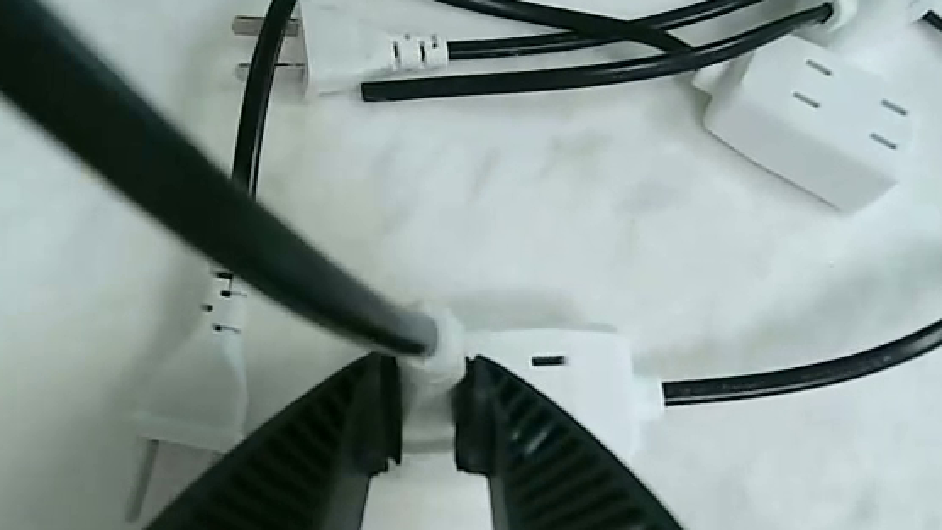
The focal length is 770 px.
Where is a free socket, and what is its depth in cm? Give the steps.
Pixel: (807, 117)
Edges: (724, 71), (900, 166)
Size in pixels = √((900 - 724)² + (166 - 71)²) = 200 px
Actual size ≈ 4.9 cm
Distance from the camera = focal length × actual size / size in pixels = 770 × 4.9 / 200 = 18.9 cm
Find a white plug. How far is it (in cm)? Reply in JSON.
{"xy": [436, 342], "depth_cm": 12.4}
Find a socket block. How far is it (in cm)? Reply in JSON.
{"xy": [578, 378], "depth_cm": 16.1}
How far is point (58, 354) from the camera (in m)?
0.17
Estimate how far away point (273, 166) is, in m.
0.19
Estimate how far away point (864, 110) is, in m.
0.20
